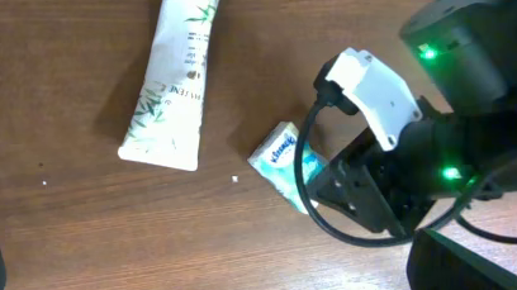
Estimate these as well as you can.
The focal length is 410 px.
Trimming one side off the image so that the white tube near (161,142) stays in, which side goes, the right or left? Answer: right
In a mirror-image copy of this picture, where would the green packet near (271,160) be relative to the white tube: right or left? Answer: left
